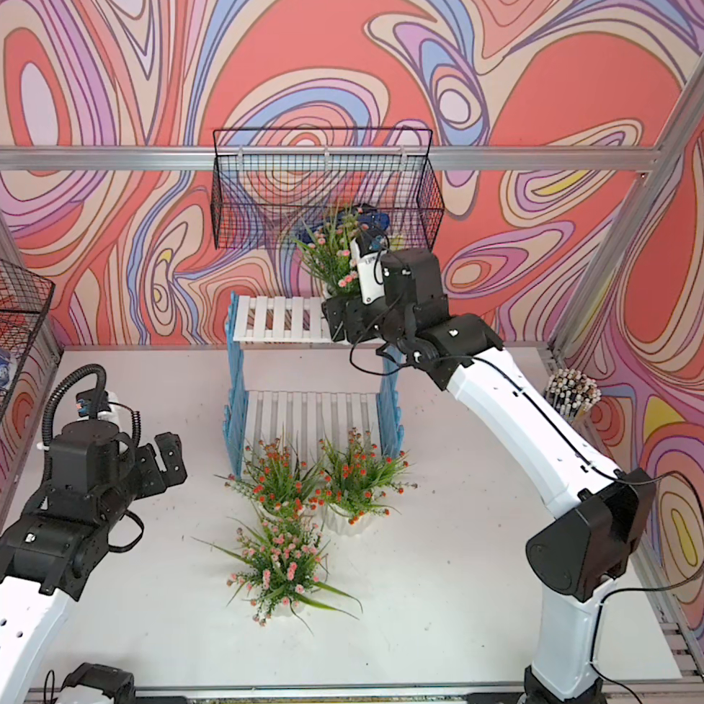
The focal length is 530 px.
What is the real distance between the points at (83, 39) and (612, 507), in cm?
94.5
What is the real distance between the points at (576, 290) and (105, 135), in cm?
100.0
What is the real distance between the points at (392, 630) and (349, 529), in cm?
17.1
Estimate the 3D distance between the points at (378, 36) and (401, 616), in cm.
90.6
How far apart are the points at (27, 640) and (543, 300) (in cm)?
116.3
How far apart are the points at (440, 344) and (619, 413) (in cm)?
69.4
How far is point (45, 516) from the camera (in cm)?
53.4
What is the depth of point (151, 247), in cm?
106.7
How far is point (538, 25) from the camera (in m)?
0.790
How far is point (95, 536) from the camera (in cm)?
50.8
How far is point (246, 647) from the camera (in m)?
0.815
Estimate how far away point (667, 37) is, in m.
0.795
